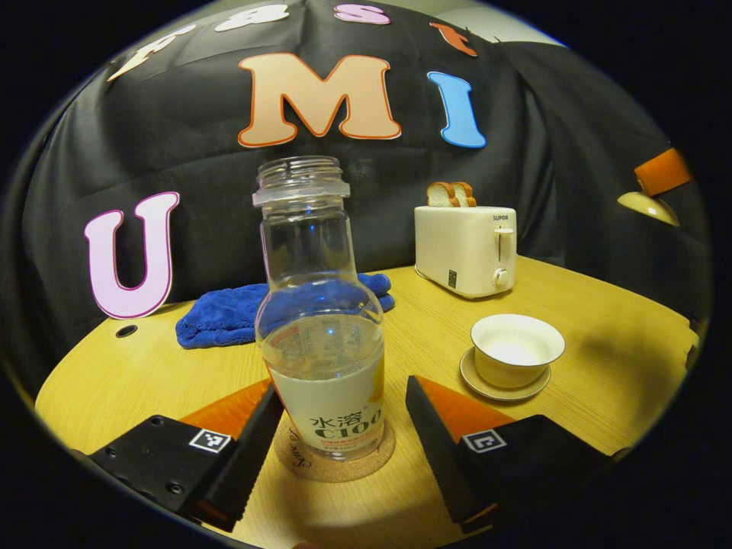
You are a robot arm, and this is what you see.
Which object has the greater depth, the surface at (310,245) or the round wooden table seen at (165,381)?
The round wooden table seen at (165,381)

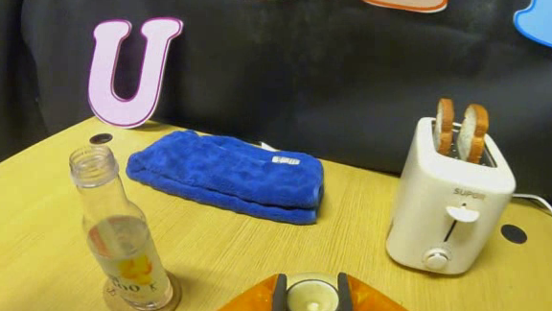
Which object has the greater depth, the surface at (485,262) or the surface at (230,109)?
The surface at (230,109)

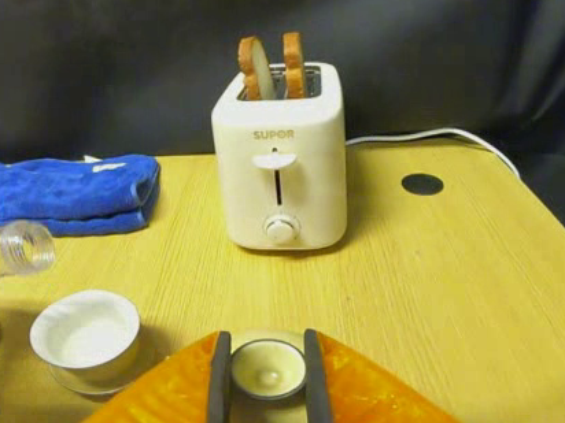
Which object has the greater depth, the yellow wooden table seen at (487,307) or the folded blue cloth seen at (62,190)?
The folded blue cloth

